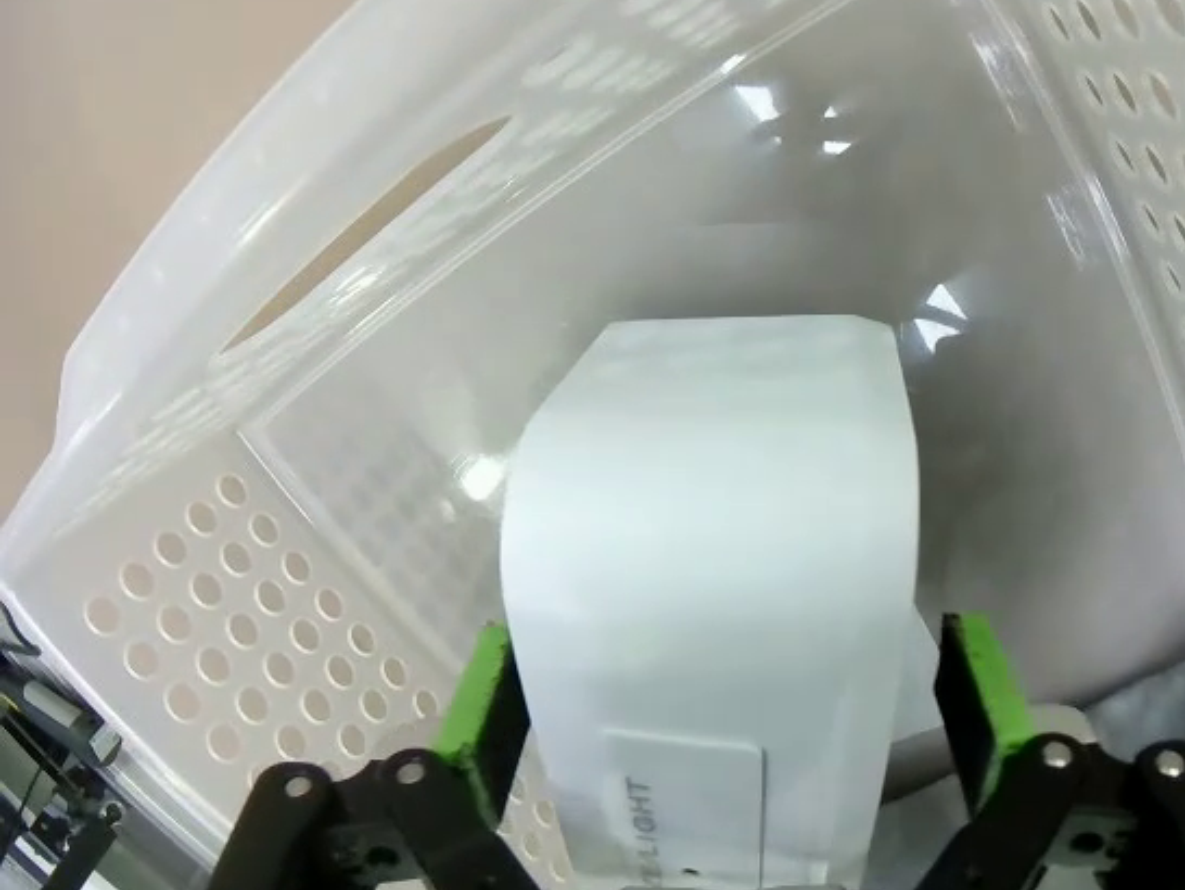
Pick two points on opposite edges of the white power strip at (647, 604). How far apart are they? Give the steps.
Actual span ≈ 4.7 cm
Endpoints: (504, 604), (912, 604)
Apparent span = 912 - 504 = 408 px
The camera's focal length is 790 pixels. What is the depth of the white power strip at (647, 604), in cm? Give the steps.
Distance from the camera = focal length × actual span / apparent span = 790 × 4.7 / 408 = 9.1 cm
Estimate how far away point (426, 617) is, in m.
0.19
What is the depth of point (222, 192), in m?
0.07
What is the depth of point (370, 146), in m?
0.07
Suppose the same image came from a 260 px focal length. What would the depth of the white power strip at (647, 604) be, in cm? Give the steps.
Distance from the camera = focal length × actual span / apparent span = 260 × 4.7 / 408 = 3.0 cm
